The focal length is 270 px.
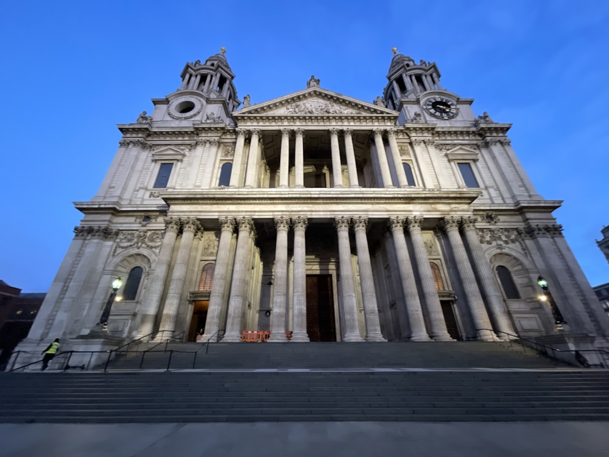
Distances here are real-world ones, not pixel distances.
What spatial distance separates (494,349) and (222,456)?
49.7 feet

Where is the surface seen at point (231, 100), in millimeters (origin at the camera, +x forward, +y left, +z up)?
(40938, 10980, 19249)

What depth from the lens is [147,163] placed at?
84.4 ft

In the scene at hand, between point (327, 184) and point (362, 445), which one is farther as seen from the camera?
point (327, 184)

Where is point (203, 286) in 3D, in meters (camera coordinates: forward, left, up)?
(20.36, 7.61, -4.32)

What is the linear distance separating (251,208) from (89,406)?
14.3 meters

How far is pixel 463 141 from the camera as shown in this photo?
27531mm

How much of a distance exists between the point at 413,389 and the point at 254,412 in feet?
15.8

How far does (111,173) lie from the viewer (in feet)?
79.3

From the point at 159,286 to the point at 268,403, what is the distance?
43.9 ft

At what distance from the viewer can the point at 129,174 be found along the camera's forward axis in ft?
80.4

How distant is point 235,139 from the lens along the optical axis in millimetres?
26406

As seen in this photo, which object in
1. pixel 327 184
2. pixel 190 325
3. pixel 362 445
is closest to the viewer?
pixel 362 445

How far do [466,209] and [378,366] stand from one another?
46.9ft

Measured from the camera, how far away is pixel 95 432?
6.05 m

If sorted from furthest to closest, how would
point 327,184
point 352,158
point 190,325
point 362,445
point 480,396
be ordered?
point 327,184 > point 352,158 > point 190,325 > point 480,396 > point 362,445

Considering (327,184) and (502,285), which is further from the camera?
(327,184)

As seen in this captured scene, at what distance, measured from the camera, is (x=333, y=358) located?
12.7 metres

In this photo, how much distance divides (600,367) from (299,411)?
602 inches

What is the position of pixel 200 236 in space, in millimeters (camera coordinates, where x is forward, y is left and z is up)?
(21141, 8137, -593)

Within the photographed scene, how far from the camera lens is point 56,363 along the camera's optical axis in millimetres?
13688

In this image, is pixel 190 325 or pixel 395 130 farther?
pixel 395 130

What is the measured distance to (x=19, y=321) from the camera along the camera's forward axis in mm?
41281
